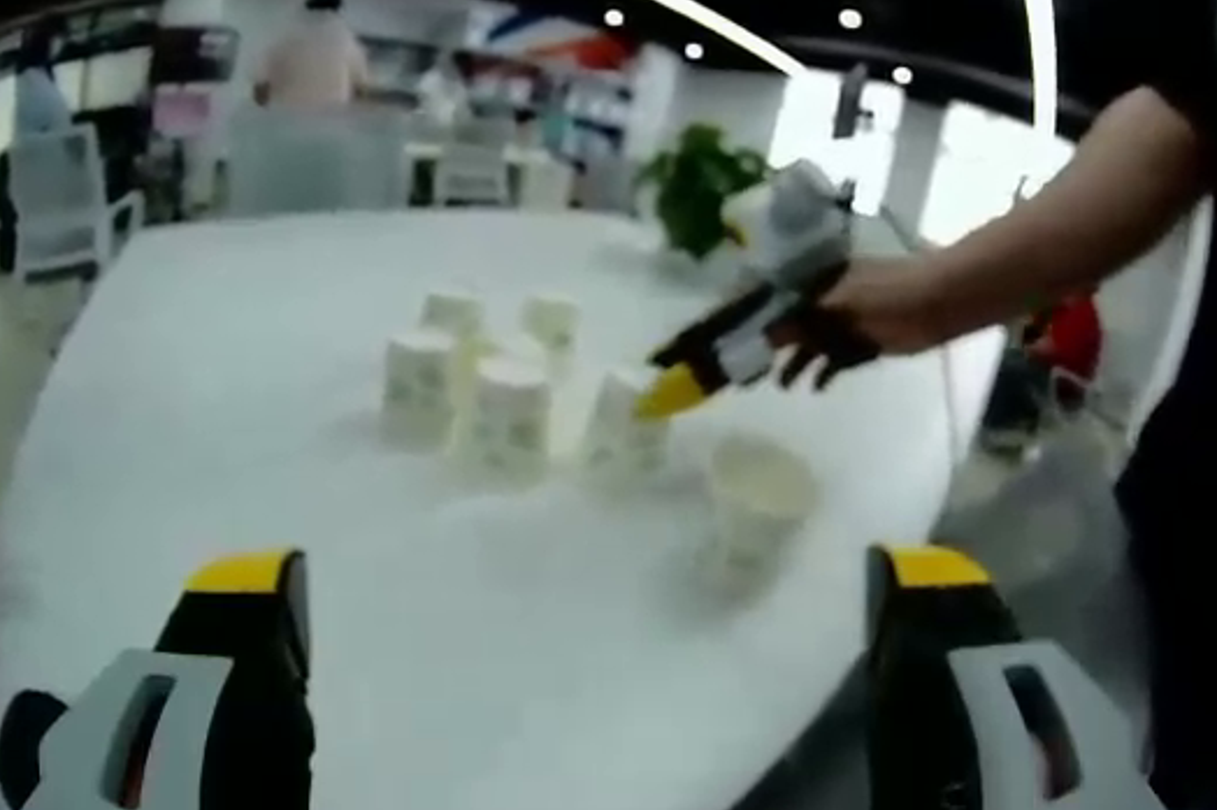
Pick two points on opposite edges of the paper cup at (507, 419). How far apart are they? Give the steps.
Real size ≈ 5.8 cm
Endpoints: (464, 416), (548, 423)
Apparent size = √((548 - 464)² + (423 - 416)²) = 84 px
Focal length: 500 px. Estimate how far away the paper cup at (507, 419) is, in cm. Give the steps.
Distance = focal length · real size / apparent size = 500 · 5.8 / 84 = 34.5 cm
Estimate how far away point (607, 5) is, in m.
5.185
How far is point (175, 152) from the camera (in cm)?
223.9
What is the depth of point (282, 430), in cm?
34.0
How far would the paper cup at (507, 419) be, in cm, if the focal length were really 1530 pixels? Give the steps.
Distance = focal length · real size / apparent size = 1530 · 5.8 / 84 = 105.6 cm
